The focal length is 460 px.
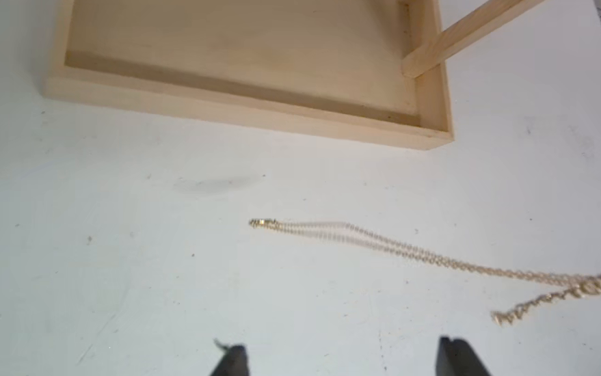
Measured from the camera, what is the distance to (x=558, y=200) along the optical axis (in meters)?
0.51

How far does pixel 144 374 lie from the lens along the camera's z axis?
286mm

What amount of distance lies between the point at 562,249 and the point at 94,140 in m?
0.47

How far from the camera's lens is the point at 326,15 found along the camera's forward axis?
384 millimetres

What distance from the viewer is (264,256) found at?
1.079 feet

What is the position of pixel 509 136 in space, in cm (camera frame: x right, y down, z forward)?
(23.2, -5.3, 48.4)

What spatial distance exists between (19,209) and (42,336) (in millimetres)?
62

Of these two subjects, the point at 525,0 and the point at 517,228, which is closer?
the point at 525,0

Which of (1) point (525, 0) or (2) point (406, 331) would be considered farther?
(2) point (406, 331)

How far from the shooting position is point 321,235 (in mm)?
352

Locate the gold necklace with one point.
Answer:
(413, 249)

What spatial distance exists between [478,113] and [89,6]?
36.6 centimetres

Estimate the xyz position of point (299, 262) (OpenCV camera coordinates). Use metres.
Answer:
(0.001, 0.047, 0.340)

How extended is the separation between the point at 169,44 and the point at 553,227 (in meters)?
0.43

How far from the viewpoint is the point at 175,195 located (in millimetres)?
306

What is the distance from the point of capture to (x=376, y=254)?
37.3 cm

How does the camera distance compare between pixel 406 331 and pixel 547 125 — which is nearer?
pixel 406 331

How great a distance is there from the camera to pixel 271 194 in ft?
1.11
